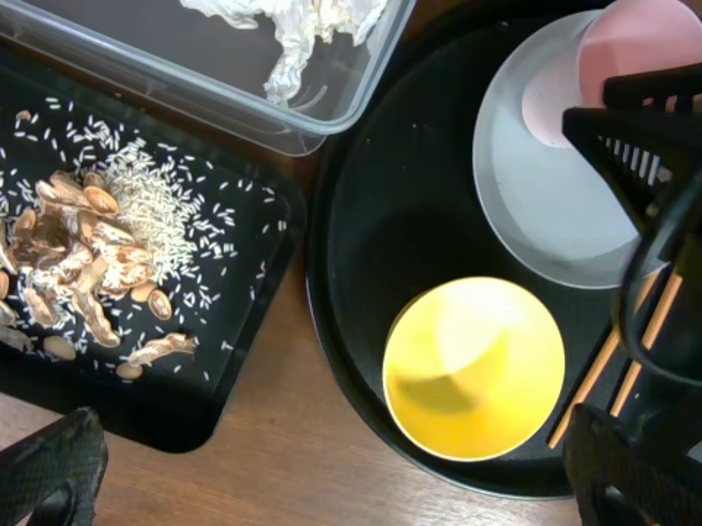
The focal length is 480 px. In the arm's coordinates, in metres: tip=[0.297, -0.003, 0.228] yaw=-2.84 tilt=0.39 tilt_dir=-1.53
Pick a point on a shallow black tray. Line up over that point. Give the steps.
Shallow black tray: at (195, 383)
Where the gripper would land: (303, 286)
Offset right in the picture ≈ -0.075 m
Offset up in the picture ≈ -0.068 m
Picture right, in the arm's axes = (cos(yaw), sin(yaw)) = (cos(-2.84), sin(-2.84)) = (-0.955, -0.297)
Picture up, in the arm's axes = (-sin(yaw), cos(yaw)) = (0.297, -0.955)
Move = offset right · picture right + offset up · picture up = -0.075 · (-0.955, -0.297) + (-0.068) · (0.297, -0.955) = (0.051, 0.087) m
New position = tip + move = (0.297, -0.003) + (0.051, 0.087) = (0.348, 0.084) m
Distance to move = √(0.051² + 0.087²) = 0.101 m
Already lined up (within 0.02 m)? 0.101 ≥ 0.02, so no
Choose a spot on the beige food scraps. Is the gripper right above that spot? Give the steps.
Beige food scraps: at (68, 278)
Where the gripper would land: (303, 286)
Offset right in the picture ≈ -0.151 m
Offset up in the picture ≈ 0.006 m
Picture right, in the arm's axes = (cos(yaw), sin(yaw)) = (cos(-2.84), sin(-2.84)) = (-0.955, -0.297)
Picture up, in the arm's axes = (-sin(yaw), cos(yaw)) = (0.297, -0.955)
Move = offset right · picture right + offset up · picture up = -0.151 · (-0.955, -0.297) + 0.006 · (0.297, -0.955) = (0.146, 0.039) m
New position = tip + move = (0.297, -0.003) + (0.146, 0.039) = (0.443, 0.036) m
Distance to move = √(0.146² + 0.039²) = 0.151 m
Lined up (within 0.02 m)? 0.151 ≥ 0.02, so no
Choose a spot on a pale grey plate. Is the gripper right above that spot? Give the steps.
Pale grey plate: at (557, 219)
Where the gripper would land: (303, 286)
Offset right in the picture ≈ 0.185 m
Offset up in the picture ≈ 0.046 m
Picture right, in the arm's axes = (cos(yaw), sin(yaw)) = (cos(-2.84), sin(-2.84)) = (-0.955, -0.297)
Picture up, in the arm's axes = (-sin(yaw), cos(yaw)) = (0.297, -0.955)
Move = offset right · picture right + offset up · picture up = 0.185 · (-0.955, -0.297) + 0.046 · (0.297, -0.955) = (-0.163, -0.099) m
New position = tip + move = (0.297, -0.003) + (-0.163, -0.099) = (0.134, -0.102) m
Distance to move = √((-0.163)² + (-0.099)²) = 0.191 m
Lined up (within 0.02 m)? 0.191 ≥ 0.02, so no
